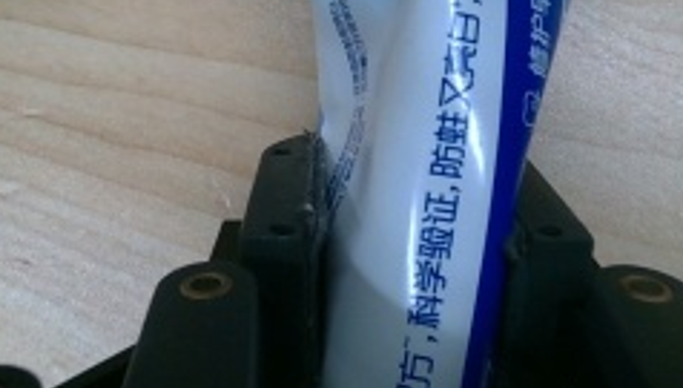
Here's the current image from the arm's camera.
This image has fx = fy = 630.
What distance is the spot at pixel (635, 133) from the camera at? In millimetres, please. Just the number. 114
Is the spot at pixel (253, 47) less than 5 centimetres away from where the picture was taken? nope
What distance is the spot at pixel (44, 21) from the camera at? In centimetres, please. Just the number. 12.0
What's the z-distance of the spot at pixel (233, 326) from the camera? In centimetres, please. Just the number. 6.6
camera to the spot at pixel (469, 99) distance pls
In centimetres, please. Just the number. 6.7
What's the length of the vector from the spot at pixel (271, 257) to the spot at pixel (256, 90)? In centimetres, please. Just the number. 5.1
